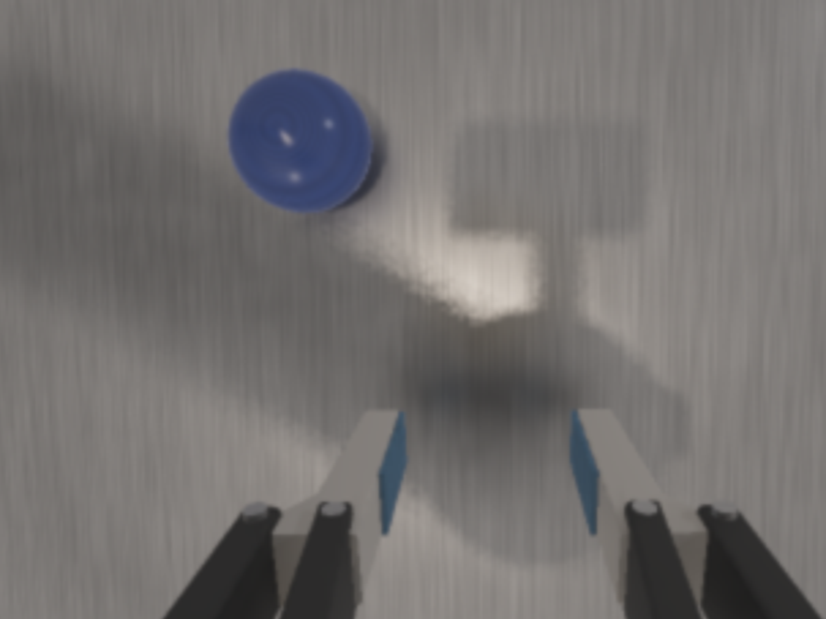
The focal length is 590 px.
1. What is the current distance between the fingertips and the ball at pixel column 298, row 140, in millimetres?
~94 mm
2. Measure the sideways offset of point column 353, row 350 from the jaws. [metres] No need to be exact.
left by 0.04 m
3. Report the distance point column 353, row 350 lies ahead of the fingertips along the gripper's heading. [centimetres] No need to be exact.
~3 cm
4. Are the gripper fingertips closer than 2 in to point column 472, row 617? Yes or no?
no
